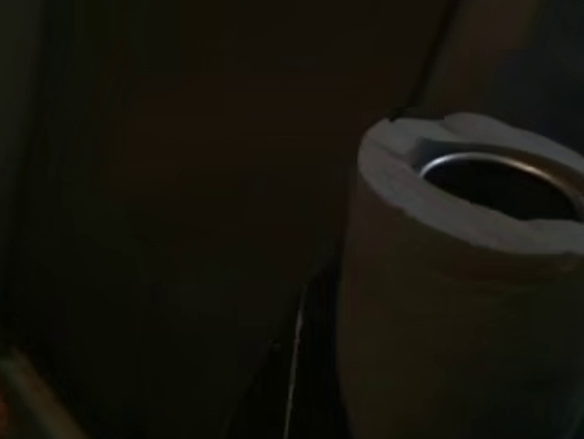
- Which has more distance from the camera: pixel (102, 390) or pixel (383, 214)?
= pixel (102, 390)
- The grey broom pole at (499, 316) vs pixel (445, 39): is the first one nearer the camera?
= Yes
- Verify: pixel (48, 11) has smaller depth from the camera than pixel (378, 146).
= No
- Estimate depth: pixel (583, 316). Measure in centimeters. A rough figure will do. Number only.
= 6
